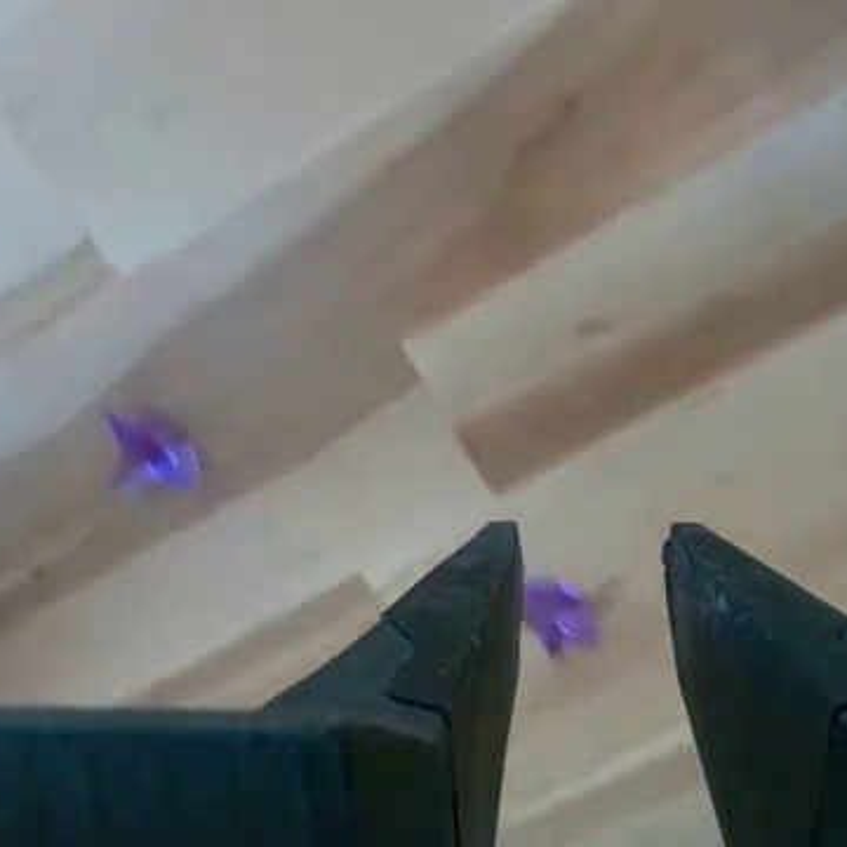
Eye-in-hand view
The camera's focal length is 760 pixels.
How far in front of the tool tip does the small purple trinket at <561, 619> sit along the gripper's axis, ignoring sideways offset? Close to 7.3 cm.
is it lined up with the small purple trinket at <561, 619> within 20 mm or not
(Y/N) N
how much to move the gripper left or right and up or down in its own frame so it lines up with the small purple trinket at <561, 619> It's 0.3 cm to the left and 5.8 cm down in the gripper's frame.
